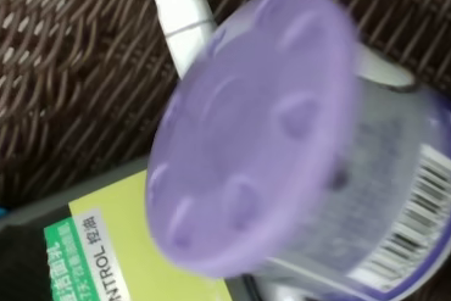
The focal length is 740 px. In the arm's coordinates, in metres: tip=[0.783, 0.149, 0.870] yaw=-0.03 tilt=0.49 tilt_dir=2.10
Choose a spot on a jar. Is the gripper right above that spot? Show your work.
Jar: pixel (377, 196)
Where the gripper would land: (301, 227)
Error right in the image ≈ 0.014 m
Error up in the image ≈ 0.005 m
Image right, in the arm's axes = (cos(yaw), sin(yaw)) = (cos(-0.03), sin(-0.03)) = (1.000, -0.030)
Image up, in the arm's axes = (-sin(yaw), cos(yaw)) = (0.030, 1.000)
Move = error right × image right + error up × image up = 0.014 × (1.000, -0.030) + 0.005 × (0.030, 1.000) = (0.014, 0.005) m
New position = tip + move = (0.783, 0.149) + (0.014, 0.005) = (0.797, 0.154) m
Length of the move = √(0.014² + 0.005²) = 0.015 m
Lined up (within 0.02 m)? 0.015 < 0.02, so yes
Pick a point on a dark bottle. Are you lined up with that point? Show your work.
Dark bottle: pixel (127, 283)
Where the gripper would land: (301, 227)
Error right in the image ≈ -0.052 m
Error up in the image ≈ -0.024 m
Image right, in the arm's axes = (cos(yaw), sin(yaw)) = (cos(-0.03), sin(-0.03)) = (1.000, -0.030)
Image up, in the arm's axes = (-sin(yaw), cos(yaw)) = (0.030, 1.000)
Move = error right × image right + error up × image up = -0.052 × (1.000, -0.030) + (-0.024) × (0.030, 1.000) = (-0.053, -0.022) m
New position = tip + move = (0.783, 0.149) + (-0.053, -0.022) = (0.730, 0.127) m
Length of the move = √((-0.053)² + (-0.022)²) = 0.057 m
Lined up (within 0.02 m)? 0.057 ≥ 0.02, so no
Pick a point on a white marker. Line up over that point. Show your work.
White marker: pixel (176, 7)
Where the gripper would land: (301, 227)
Error right in the image ≈ -0.051 m
Error up in the image ≈ 0.048 m
Image right, in the arm's axes = (cos(yaw), sin(yaw)) = (cos(-0.03), sin(-0.03)) = (1.000, -0.030)
Image up, in the arm's axes = (-sin(yaw), cos(yaw)) = (0.030, 1.000)
Move = error right × image right + error up × image up = -0.051 × (1.000, -0.030) + 0.048 × (0.030, 1.000) = (-0.050, 0.050) m
New position = tip + move = (0.783, 0.149) + (-0.050, 0.050) = (0.733, 0.199) m
Length of the move = √((-0.050)² + 0.050²) = 0.071 m
Lined up before moving (within 0.02 m)? 0.071 ≥ 0.02, so no
